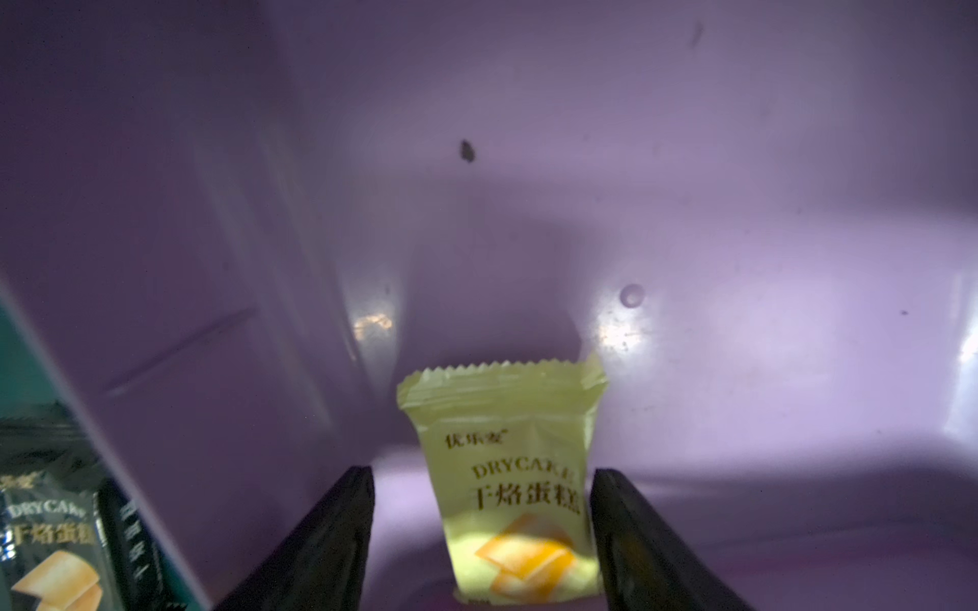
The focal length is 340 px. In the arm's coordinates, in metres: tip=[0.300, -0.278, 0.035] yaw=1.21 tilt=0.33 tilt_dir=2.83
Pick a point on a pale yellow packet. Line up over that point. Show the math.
Pale yellow packet: pixel (508, 476)
Going straight down, the gripper lands at: (484, 492)
Gap right in the picture ≈ 0.006 m
Gap up in the picture ≈ 0.006 m
Picture right, in the arm's axes = (cos(yaw), sin(yaw)) = (cos(1.21), sin(1.21)) = (0.353, 0.936)
Picture up, in the arm's axes = (-sin(yaw), cos(yaw)) = (-0.936, 0.353)
Move = gap right · picture right + gap up · picture up = 0.006 · (0.353, 0.936) + 0.006 · (-0.936, 0.353) = (-0.003, 0.008) m
New position = tip + move = (0.300, -0.278) + (-0.003, 0.008) = (0.297, -0.270) m
Distance to move = √((-0.003)² + 0.008²) = 0.009 m
Lined up to begin with (within 0.02 m)? 0.009 < 0.02, so yes
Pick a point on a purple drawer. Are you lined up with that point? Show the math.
Purple drawer: pixel (741, 238)
Going straight down, the gripper lands at: (484, 492)
Gap right in the picture ≈ 0.066 m
Gap up in the picture ≈ 0.066 m
Picture right, in the arm's axes = (cos(yaw), sin(yaw)) = (cos(1.21), sin(1.21)) = (0.353, 0.936)
Picture up, in the arm's axes = (-sin(yaw), cos(yaw)) = (-0.936, 0.353)
Move = gap right · picture right + gap up · picture up = 0.066 · (0.353, 0.936) + 0.066 · (-0.936, 0.353) = (-0.038, 0.085) m
New position = tip + move = (0.300, -0.278) + (-0.038, 0.085) = (0.262, -0.193) m
Distance to move = √((-0.038)² + 0.085²) = 0.093 m
Lined up (within 0.02 m)? 0.093 ≥ 0.02, so no
